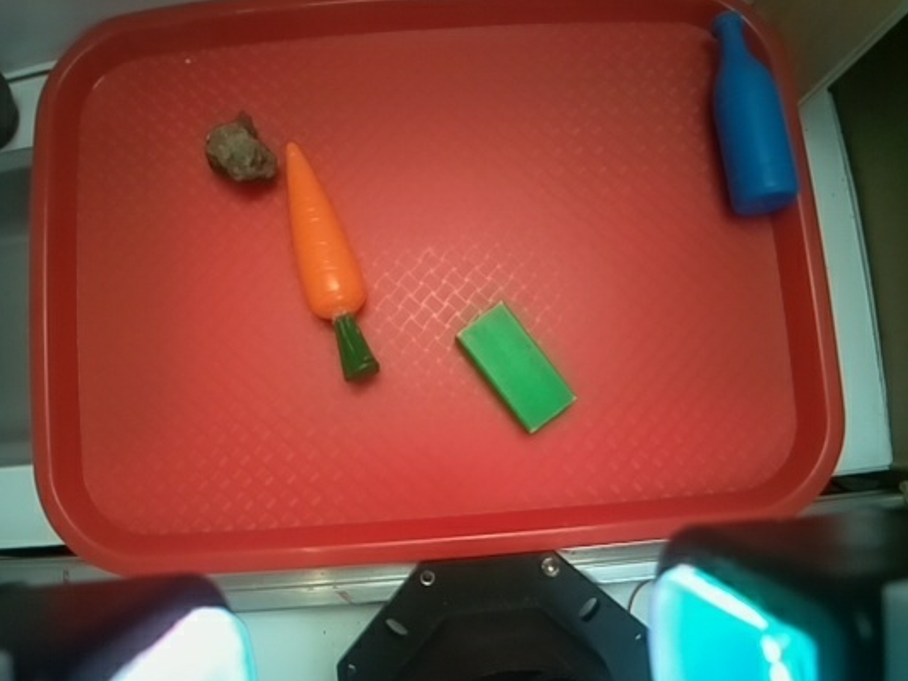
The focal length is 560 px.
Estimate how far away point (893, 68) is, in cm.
25.3
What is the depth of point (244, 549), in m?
0.268
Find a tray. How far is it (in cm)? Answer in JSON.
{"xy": [435, 537], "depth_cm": 26.8}
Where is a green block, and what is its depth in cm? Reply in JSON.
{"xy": [517, 368], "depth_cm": 28.0}
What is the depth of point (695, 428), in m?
0.288
